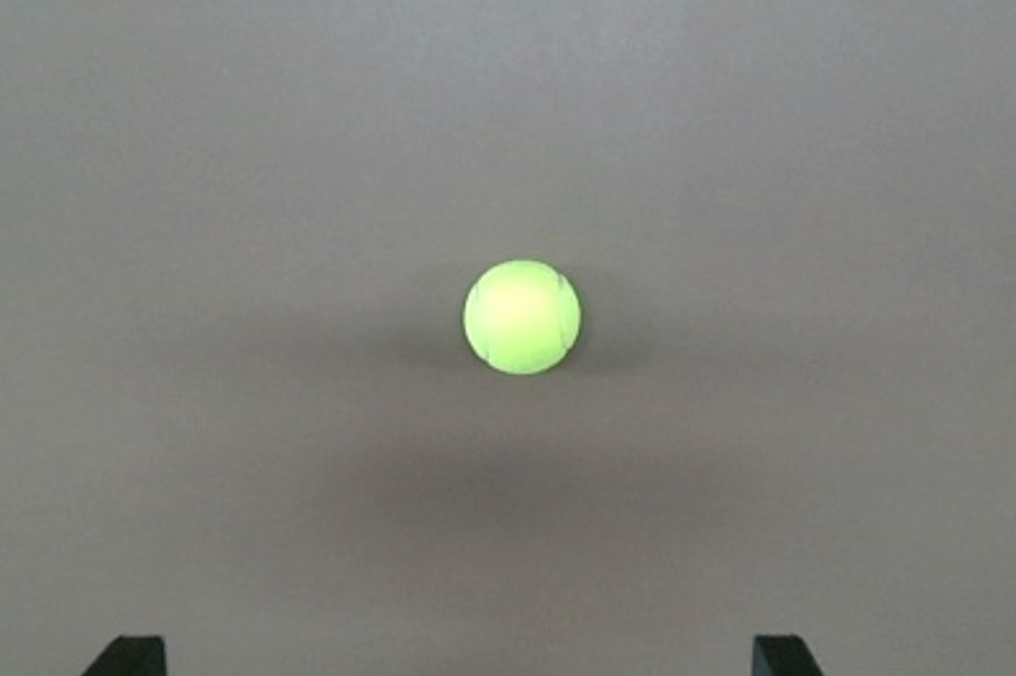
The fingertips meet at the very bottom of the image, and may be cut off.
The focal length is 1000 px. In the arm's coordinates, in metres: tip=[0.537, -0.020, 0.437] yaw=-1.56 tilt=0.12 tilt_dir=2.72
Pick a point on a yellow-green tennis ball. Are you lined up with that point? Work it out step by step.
Yellow-green tennis ball: pixel (525, 303)
Going straight down, the gripper lands at: (543, 241)
Gap right in the picture ≈ -0.008 m
Gap up in the picture ≈ -0.027 m
Picture right, in the arm's axes = (cos(yaw), sin(yaw)) = (cos(-1.56), sin(-1.56)) = (0.011, -1.000)
Picture up, in the arm's axes = (-sin(yaw), cos(yaw)) = (1.000, 0.011)
Move = gap right × picture right + gap up × picture up = -0.008 × (0.011, -1.000) + (-0.027) × (1.000, 0.011) = (-0.027, 0.008) m
Goal = tip + move = (0.537, -0.020) + (-0.027, 0.008) = (0.510, -0.012) m
Length of the move = √((-0.027)² + 0.008²) = 0.028 m
Lined up (within 0.02 m)? 0.028 ≥ 0.02, so no
